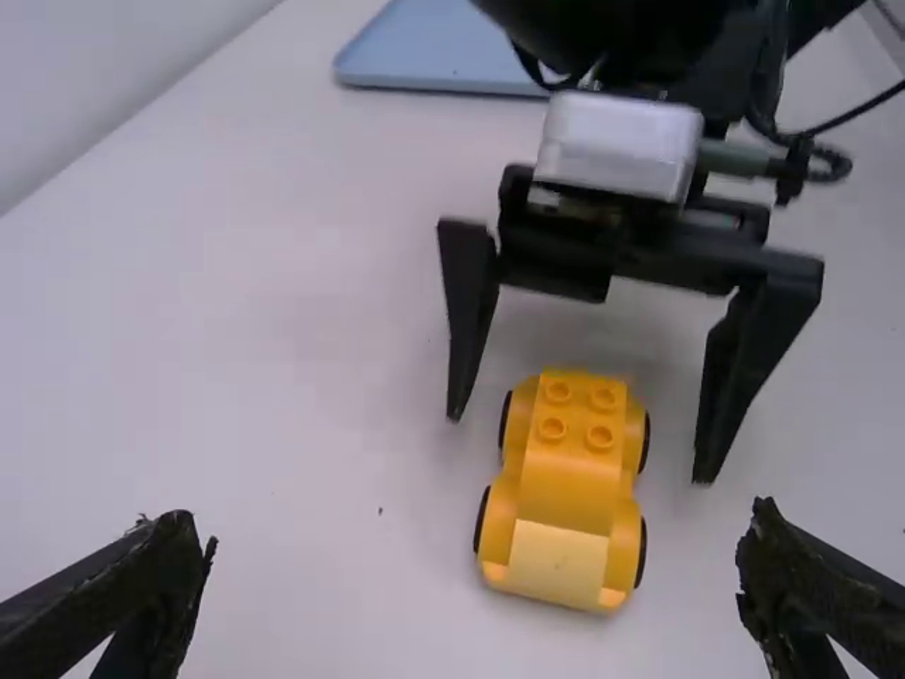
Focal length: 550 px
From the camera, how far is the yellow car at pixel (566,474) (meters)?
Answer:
The yellow car at pixel (566,474) sits about 0.19 m away.
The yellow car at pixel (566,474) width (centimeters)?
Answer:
Approximately 5 cm.
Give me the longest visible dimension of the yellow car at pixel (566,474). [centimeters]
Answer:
8 cm end to end.
